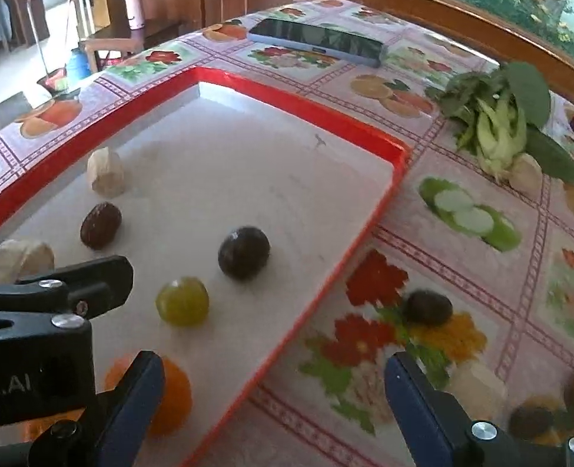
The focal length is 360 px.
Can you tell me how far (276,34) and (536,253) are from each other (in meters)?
0.366

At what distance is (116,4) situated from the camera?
1542 millimetres

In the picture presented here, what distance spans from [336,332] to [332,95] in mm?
235

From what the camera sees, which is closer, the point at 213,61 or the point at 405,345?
the point at 405,345

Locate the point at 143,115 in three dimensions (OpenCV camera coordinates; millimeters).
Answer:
(-114, -97, 266)

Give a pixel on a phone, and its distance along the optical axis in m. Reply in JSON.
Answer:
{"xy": [316, 40], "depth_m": 0.393}

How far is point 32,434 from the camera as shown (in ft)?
0.328

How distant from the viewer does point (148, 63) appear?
0.341 metres

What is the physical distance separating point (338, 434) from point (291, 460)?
0.079 feet

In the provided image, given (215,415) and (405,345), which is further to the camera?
(405,345)

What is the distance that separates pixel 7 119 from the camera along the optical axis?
2.505 feet

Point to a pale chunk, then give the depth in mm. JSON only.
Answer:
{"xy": [481, 387], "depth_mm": 136}

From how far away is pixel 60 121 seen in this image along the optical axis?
0.889 feet

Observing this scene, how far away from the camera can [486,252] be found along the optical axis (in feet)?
0.707

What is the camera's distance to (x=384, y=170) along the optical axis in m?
0.245

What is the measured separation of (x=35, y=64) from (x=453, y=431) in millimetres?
3139

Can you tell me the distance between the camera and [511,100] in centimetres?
29.3

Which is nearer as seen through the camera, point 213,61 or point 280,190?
point 280,190

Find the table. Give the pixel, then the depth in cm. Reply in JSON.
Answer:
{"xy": [481, 280], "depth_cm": 20.1}

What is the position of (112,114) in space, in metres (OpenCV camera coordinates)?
(-0.130, -0.092, 0.240)
